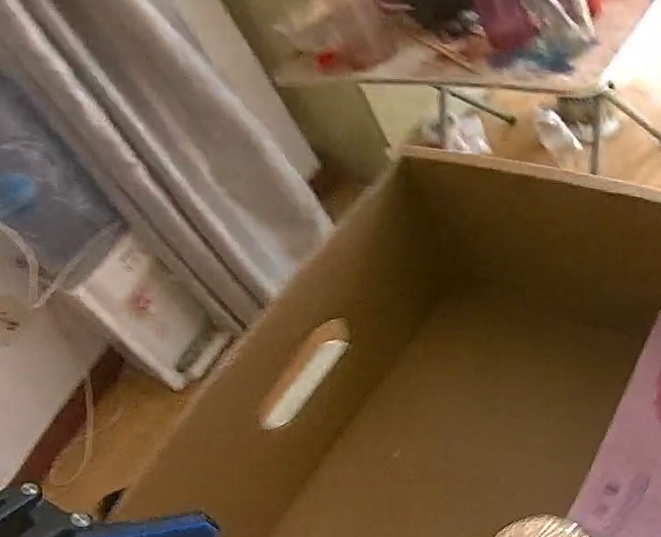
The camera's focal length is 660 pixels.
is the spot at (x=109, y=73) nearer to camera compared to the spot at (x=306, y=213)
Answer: yep
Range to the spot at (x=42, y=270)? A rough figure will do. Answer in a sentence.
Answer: From the viewpoint of this photo, the spot at (x=42, y=270) is 4 feet away.
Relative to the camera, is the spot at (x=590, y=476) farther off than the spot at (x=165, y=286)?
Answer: nope
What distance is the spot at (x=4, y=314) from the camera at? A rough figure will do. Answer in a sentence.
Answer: In this image, the depth of the spot at (x=4, y=314) is roughly 4 feet.
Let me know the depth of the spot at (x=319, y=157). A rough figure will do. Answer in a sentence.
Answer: The camera is separated from the spot at (x=319, y=157) by 5 feet.
